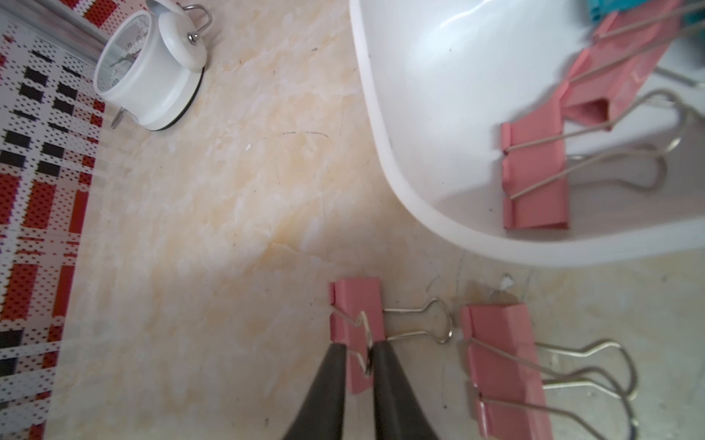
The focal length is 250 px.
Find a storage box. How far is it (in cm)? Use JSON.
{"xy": [381, 114], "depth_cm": 9.4}
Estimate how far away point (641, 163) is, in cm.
10.6
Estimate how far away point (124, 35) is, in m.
0.285
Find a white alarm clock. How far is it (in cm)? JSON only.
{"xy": [148, 72], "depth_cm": 24.9}
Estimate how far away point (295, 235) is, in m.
0.182
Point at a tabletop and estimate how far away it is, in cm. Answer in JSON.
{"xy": [229, 190], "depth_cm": 22.5}
